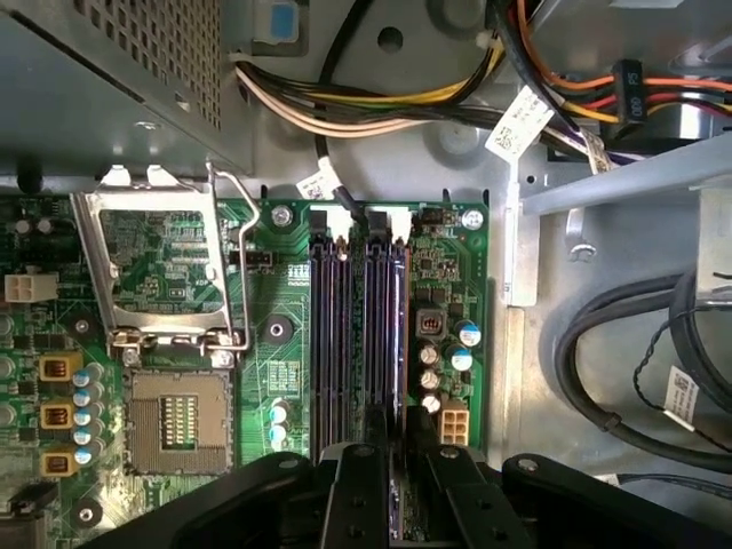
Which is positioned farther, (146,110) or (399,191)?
(399,191)

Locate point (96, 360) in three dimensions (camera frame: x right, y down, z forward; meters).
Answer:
(-0.104, 0.031, 0.172)

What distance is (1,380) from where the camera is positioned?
0.17 m

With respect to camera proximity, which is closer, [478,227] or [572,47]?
[572,47]

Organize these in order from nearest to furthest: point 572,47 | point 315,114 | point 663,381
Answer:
point 572,47, point 315,114, point 663,381

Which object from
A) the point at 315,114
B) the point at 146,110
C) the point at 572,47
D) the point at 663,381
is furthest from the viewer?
the point at 663,381

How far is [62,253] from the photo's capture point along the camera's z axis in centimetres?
16.8

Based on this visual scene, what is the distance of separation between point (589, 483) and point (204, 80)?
0.14 meters

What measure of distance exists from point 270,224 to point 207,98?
5.4cm

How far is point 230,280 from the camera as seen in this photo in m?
0.17

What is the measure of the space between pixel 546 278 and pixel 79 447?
0.20 m

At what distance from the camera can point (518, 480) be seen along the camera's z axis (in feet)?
0.32

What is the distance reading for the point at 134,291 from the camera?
170 millimetres

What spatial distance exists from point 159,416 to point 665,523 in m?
0.16

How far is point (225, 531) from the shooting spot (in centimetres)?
8.4

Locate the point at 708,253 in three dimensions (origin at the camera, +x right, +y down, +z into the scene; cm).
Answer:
(10.0, -0.8, 13.1)

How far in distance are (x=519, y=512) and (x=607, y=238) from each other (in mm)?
129

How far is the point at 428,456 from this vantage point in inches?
4.46

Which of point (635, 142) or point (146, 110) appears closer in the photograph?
point (146, 110)

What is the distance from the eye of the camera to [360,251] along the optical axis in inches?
6.36

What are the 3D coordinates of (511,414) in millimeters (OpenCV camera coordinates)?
(61, 57, 190)

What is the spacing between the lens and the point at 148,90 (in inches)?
3.55

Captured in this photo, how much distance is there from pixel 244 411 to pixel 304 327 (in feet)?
0.13
